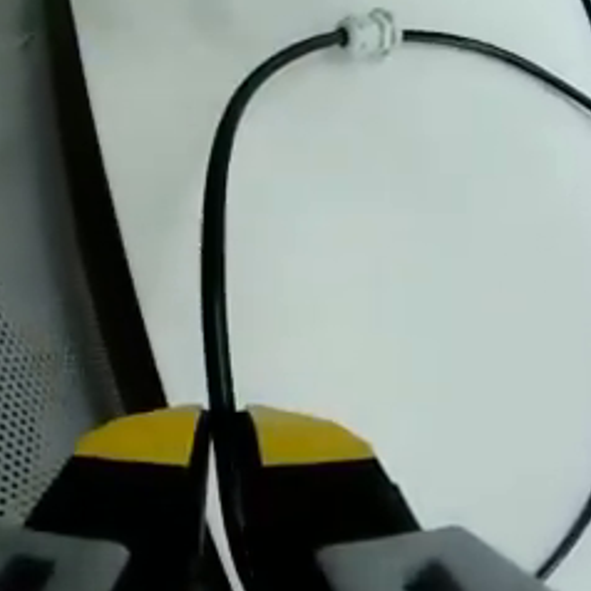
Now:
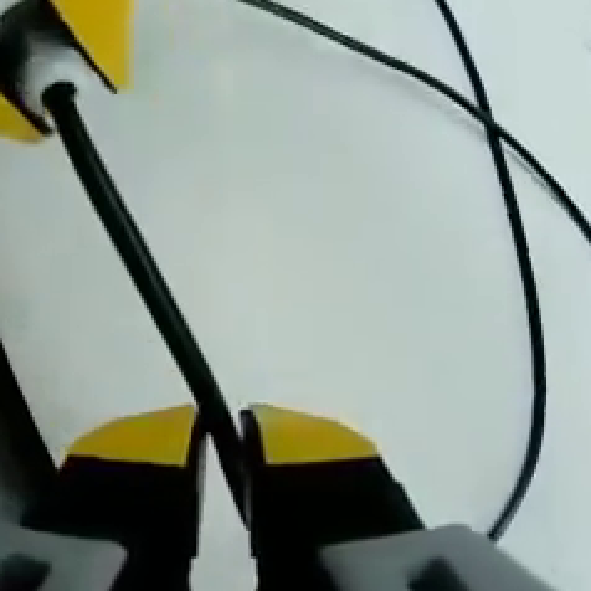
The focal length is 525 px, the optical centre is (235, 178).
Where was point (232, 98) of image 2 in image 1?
[390, 72]
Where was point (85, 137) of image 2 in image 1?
moved
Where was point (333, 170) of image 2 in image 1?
[485, 161]
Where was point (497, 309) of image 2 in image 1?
out of view
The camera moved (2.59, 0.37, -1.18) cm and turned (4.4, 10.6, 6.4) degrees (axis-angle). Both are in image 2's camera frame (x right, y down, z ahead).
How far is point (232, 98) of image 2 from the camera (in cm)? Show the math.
In image 1: (390, 72)
Lens distortion: too large to triangulate
Estimated depth ≈ 27.2 cm
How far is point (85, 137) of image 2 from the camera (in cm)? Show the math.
In image 1: it moved, so can't triangulate
Estimated depth ≈ 11.7 cm
